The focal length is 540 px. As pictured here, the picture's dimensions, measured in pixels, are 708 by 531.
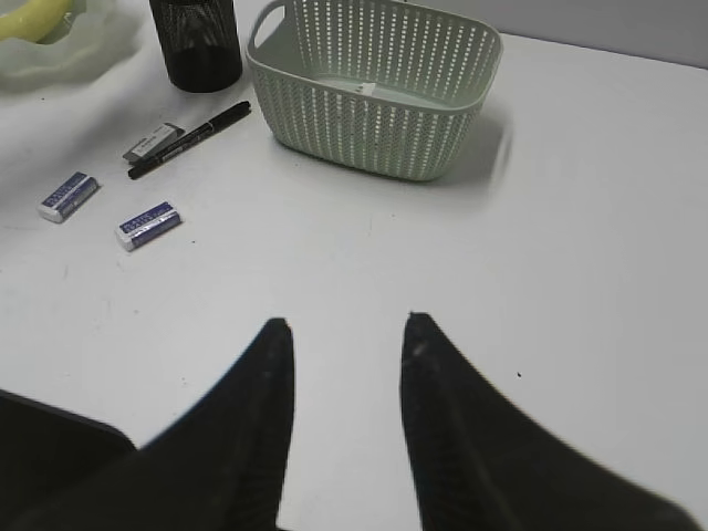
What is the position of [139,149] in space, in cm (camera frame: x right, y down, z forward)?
(-19.3, -8.4, 48.7)

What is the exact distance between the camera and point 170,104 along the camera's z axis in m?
0.54

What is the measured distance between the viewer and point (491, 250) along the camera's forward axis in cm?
44.0

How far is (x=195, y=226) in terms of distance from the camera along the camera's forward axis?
0.45m

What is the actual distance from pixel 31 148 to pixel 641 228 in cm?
54.0

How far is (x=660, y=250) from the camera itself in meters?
0.45

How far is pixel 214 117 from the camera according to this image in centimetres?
52.4

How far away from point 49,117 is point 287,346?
524 mm

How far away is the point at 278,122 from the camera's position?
1.569ft

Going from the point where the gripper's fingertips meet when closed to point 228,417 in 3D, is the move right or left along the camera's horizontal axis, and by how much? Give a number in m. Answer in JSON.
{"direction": "left", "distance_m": 0.017}

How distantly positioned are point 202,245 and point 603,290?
1.028ft

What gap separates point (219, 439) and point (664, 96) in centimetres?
64.4

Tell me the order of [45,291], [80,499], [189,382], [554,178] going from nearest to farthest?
[80,499] → [189,382] → [45,291] → [554,178]

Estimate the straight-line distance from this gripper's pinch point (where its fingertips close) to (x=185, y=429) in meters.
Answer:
0.05

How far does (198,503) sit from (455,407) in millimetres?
40

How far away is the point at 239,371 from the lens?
93mm

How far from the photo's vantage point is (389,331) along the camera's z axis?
0.39 metres

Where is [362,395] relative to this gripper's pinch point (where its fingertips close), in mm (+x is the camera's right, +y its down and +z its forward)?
(5, 74, 236)

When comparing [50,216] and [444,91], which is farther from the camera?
[444,91]

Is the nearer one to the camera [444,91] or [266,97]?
[266,97]

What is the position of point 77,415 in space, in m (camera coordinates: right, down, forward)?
(-0.175, 0.107, 0.344)

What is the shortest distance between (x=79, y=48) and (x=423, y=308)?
478 millimetres

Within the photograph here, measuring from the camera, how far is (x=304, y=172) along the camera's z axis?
490 millimetres

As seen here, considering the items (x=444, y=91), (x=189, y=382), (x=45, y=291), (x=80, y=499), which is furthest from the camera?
(x=444, y=91)

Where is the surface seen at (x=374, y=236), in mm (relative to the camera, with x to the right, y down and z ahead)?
(15, -7, 445)

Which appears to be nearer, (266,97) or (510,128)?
(266,97)

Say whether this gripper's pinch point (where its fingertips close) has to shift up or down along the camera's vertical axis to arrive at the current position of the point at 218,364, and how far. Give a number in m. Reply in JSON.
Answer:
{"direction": "down", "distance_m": 0.056}
